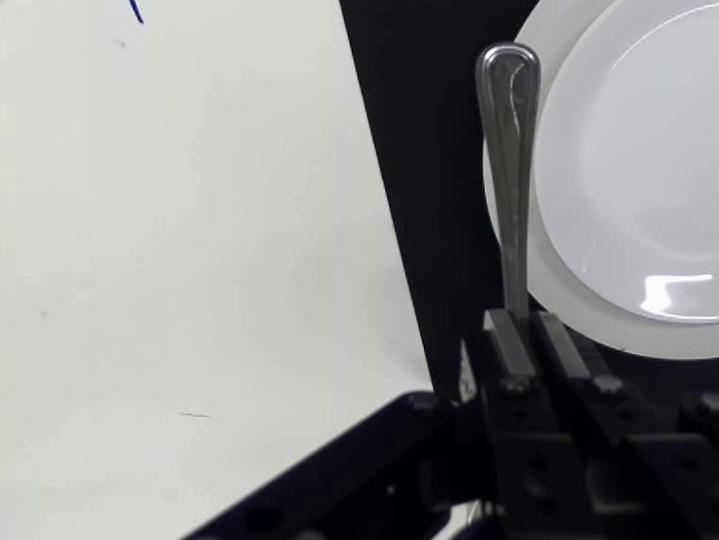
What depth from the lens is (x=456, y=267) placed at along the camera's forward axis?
14.94 inches

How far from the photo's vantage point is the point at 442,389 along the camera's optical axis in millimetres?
413

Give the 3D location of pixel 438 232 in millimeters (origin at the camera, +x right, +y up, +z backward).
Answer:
(46, 22, -372)

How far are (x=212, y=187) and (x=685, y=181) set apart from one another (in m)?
0.262

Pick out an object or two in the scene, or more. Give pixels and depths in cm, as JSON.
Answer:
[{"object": "fork", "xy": [508, 136], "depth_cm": 18.2}]

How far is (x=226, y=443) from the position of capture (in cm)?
44.9

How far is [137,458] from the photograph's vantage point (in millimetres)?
461

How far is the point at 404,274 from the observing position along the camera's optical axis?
385 millimetres

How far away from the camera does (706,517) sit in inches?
3.14

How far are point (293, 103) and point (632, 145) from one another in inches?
7.14

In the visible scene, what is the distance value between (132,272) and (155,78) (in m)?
0.118

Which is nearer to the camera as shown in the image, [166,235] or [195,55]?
[195,55]

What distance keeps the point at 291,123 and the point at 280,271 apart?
8.9 centimetres

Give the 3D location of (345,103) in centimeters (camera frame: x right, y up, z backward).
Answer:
(-0.7, 8.9, -34.7)

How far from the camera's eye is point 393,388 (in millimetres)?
419

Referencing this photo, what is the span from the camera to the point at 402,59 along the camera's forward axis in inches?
13.21

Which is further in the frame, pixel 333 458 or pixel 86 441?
pixel 86 441

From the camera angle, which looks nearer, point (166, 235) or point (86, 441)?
point (166, 235)
